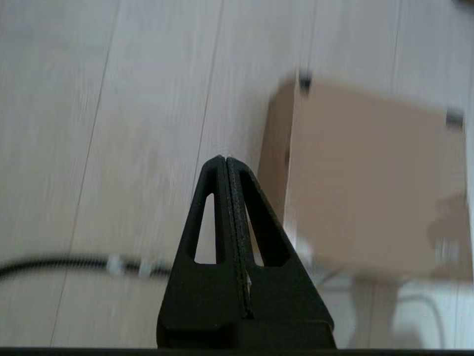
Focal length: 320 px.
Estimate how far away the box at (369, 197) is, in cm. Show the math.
Actual size ≈ 31.6 cm
Edges: (354, 270), (392, 97)
Apparent size = √((392 - 354)² + (270 - 97)²) = 177 px
Depth = focal length × actual size / apparent size = 320 × 31.6 / 177 = 57.1 cm
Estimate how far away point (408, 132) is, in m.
0.578
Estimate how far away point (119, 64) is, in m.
0.637
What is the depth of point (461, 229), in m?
0.550
